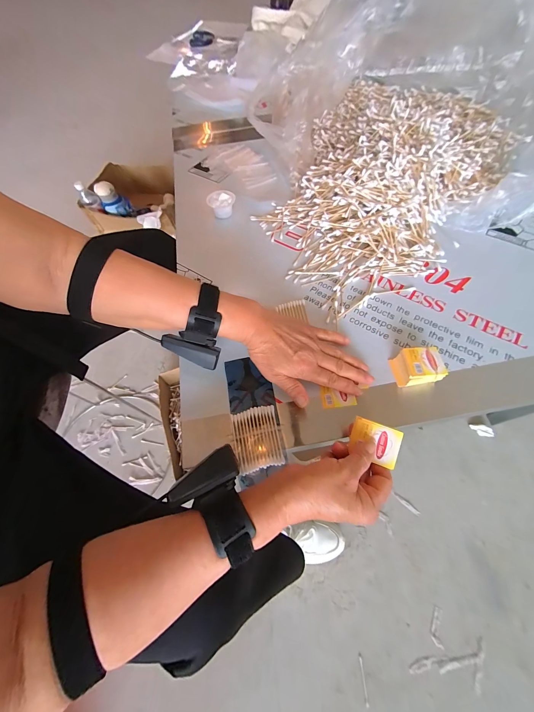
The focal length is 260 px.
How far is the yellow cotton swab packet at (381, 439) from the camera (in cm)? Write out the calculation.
Edges: (349, 434), (399, 452)
Actual size ≈ 5.8 cm
Size in pixels = √((399 − 349)² + (452 − 434)²) = 53 px
Depth = focal length × actual size ÷ size in pixels = 260 × 5.8 ÷ 53 = 28.5 cm
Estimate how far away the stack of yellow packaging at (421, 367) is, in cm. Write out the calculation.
Edges: (389, 367), (446, 367)
Actual size ≈ 7.3 cm
Size in pixels = 446 − 389 = 57 px
Depth = focal length × actual size ÷ size in pixels = 260 × 7.3 ÷ 57 = 33.3 cm
